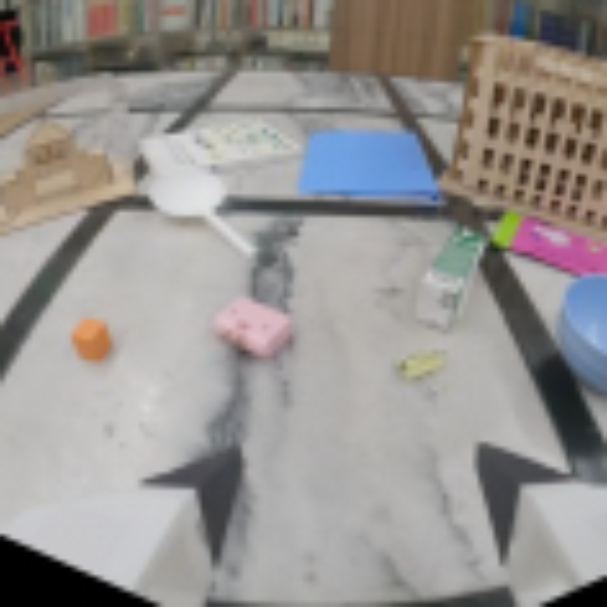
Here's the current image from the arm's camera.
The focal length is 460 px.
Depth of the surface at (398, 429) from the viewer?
0.360 meters
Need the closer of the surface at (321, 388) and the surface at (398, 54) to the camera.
The surface at (321, 388)
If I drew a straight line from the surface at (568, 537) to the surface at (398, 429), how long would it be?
0.297 meters
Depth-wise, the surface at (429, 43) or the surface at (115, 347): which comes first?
The surface at (115, 347)
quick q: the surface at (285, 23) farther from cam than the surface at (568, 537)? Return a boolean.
True
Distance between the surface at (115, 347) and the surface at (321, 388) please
0.209 meters
